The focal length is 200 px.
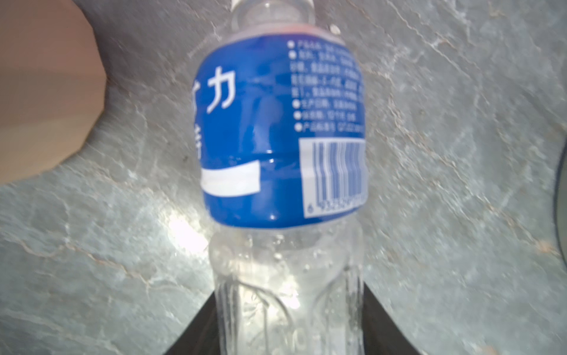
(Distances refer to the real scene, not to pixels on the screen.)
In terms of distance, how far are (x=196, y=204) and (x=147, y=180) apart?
0.032 meters

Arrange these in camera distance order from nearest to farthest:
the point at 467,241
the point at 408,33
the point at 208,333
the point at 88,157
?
the point at 208,333 < the point at 88,157 < the point at 408,33 < the point at 467,241

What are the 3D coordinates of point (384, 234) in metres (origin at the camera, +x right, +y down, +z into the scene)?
(0.076, 0.042, 0.153)

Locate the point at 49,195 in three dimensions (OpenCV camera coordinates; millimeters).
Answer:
(-138, 11, 116)

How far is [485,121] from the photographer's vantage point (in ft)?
0.529

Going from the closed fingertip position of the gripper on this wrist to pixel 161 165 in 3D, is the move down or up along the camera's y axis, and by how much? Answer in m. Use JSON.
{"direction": "up", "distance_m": 0.056}

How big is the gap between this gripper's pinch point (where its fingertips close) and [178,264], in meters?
0.078

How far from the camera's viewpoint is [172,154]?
12.5 centimetres

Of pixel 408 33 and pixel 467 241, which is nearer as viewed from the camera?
pixel 408 33

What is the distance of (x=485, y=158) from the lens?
0.537 ft

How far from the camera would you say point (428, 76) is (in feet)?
0.493

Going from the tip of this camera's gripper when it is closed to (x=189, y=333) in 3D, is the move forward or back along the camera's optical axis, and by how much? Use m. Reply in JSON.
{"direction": "back", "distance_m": 0.032}

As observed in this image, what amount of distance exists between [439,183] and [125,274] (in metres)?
0.232

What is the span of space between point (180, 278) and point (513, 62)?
29.6 cm

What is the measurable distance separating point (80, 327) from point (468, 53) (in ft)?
1.061

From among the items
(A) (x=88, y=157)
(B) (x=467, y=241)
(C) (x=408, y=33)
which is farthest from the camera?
(B) (x=467, y=241)

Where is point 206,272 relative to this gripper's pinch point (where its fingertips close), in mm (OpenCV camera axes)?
(-53, 10, 38)

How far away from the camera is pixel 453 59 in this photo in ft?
0.501

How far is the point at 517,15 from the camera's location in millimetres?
160

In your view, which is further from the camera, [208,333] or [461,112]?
[461,112]

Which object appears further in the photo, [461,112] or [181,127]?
[461,112]

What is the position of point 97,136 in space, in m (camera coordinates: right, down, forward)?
(-0.112, -0.021, 0.118)

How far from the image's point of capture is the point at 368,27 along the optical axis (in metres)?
0.140

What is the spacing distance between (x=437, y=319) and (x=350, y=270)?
0.104 meters

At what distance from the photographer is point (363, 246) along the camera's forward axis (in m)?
0.150

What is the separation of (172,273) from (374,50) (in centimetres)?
19.8

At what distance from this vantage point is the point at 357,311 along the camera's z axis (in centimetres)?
7.7
